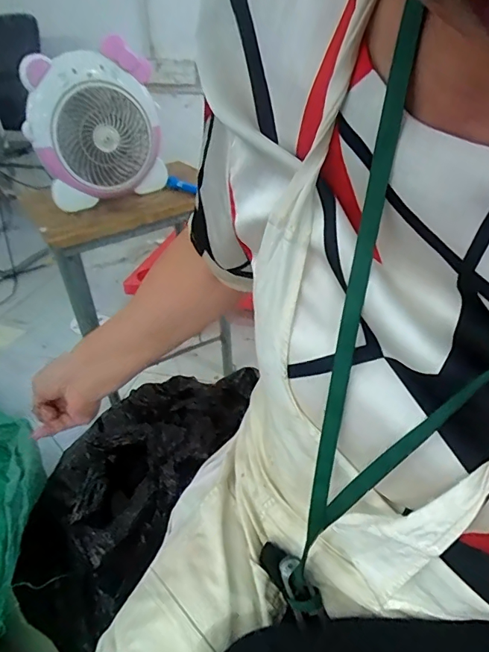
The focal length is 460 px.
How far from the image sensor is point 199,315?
19.05 inches

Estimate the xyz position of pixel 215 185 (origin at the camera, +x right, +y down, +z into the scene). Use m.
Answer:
(-0.020, -0.096, 0.313)

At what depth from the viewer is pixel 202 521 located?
0.40 meters

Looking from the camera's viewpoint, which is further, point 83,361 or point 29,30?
point 29,30

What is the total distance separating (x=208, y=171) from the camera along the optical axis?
12.81 inches

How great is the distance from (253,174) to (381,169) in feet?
0.30

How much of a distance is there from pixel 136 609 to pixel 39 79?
883 millimetres

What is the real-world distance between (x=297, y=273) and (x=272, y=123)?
0.255ft

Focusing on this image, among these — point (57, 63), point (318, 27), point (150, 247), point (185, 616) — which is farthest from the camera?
point (150, 247)

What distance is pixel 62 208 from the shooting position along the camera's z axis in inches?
36.10

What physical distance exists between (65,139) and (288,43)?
78.0 cm

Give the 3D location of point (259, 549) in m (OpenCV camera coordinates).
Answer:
(0.012, 0.182, 0.373)

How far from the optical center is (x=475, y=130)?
163 millimetres

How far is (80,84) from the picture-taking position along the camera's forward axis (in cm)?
86.5

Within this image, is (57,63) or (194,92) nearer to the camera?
(57,63)

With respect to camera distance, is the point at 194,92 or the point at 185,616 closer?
the point at 185,616

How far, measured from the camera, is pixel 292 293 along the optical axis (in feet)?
0.79

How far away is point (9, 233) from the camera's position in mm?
2149

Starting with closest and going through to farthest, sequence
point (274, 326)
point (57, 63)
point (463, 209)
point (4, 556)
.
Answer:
point (463, 209) < point (274, 326) < point (4, 556) < point (57, 63)

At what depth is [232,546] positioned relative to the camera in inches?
15.10

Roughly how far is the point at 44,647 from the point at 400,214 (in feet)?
2.35

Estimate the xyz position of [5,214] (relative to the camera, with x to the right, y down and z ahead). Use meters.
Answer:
(-1.111, -0.518, 2.122)

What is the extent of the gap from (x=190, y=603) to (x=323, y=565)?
0.345 ft
